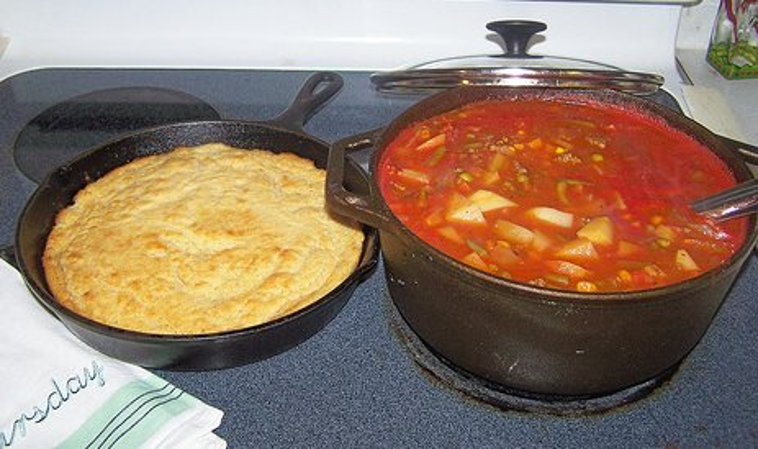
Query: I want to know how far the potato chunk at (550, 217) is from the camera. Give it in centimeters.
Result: The potato chunk at (550, 217) sits about 83.7 cm away.
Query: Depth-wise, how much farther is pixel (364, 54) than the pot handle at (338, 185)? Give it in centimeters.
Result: Pixel (364, 54) sits 41.8 cm further back.
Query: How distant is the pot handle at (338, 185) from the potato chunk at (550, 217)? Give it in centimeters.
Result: Estimated: 15.0 cm.
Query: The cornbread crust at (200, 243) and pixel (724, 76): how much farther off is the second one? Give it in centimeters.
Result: Around 30.1 cm, I think.
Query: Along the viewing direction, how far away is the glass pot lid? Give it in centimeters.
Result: About 101.1 cm.
